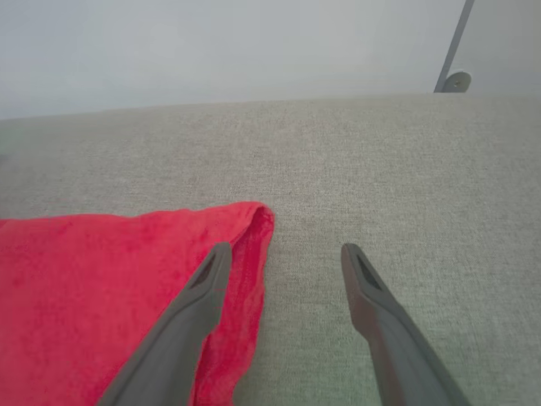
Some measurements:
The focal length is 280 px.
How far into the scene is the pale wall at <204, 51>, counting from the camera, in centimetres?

42.6 centimetres.

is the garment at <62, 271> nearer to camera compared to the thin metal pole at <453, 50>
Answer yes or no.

Yes.

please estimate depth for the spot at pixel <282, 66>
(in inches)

17.3 inches.

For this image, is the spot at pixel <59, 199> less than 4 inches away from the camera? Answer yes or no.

No.

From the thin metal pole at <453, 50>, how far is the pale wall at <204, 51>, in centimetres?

38.8 centimetres.

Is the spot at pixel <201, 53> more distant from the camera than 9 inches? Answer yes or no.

Yes.

